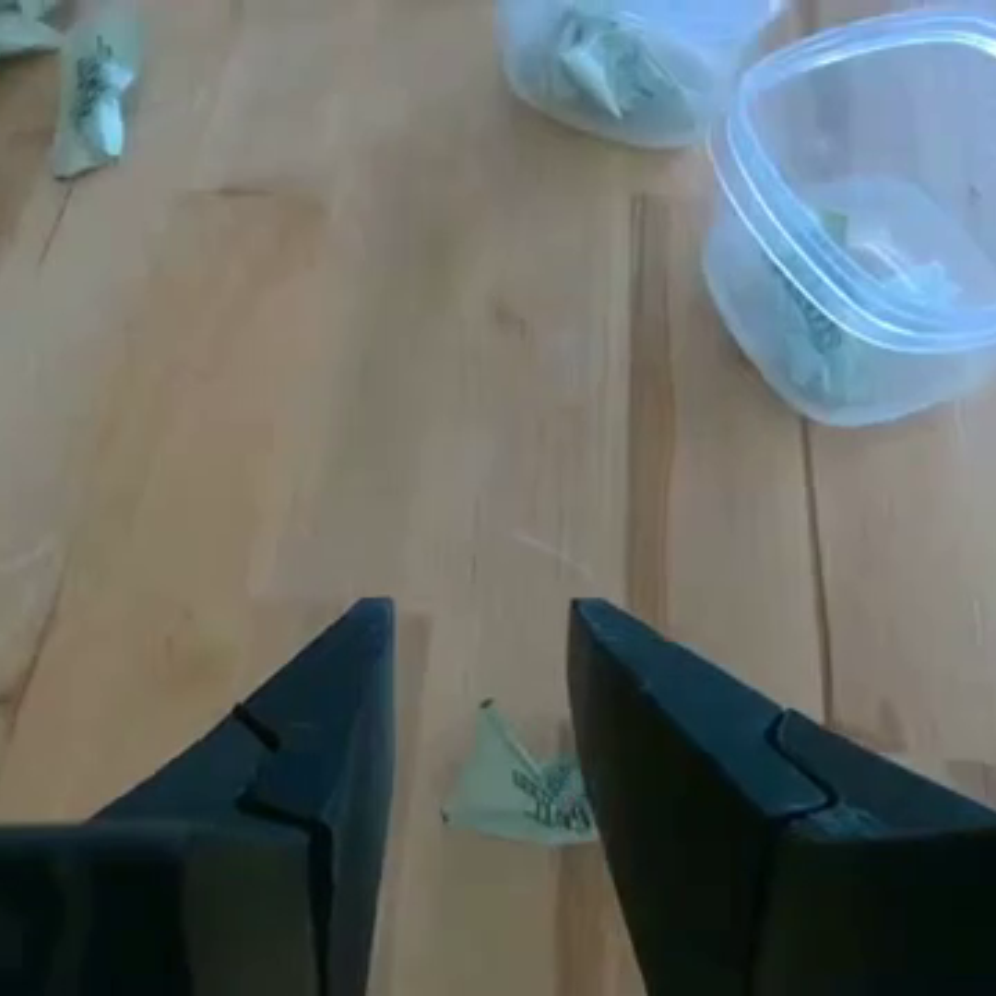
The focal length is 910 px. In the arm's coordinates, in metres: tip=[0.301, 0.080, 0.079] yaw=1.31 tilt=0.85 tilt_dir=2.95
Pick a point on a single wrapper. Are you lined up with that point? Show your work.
Single wrapper: pixel (521, 798)
Spot straight below the gripper: (495, 786)
Error right in the picture ≈ 0.006 m
Error up in the picture ≈ -0.002 m
Picture right, in the arm's axes = (cos(yaw), sin(yaw)) = (cos(1.31), sin(1.31)) = (0.258, 0.966)
Picture up, in the arm's axes = (-sin(yaw), cos(yaw)) = (-0.966, 0.258)
Move = error right · picture right + error up · picture up = 0.006 · (0.258, 0.966) + (-0.002) · (-0.966, 0.258) = (0.003, 0.005) m
New position = tip + move = (0.301, 0.080) + (0.003, 0.005) = (0.304, 0.085) m
Distance to move = √(0.003² + 0.005²) = 0.006 m
Lined up (within 0.02 m)? 0.006 < 0.02, so yes
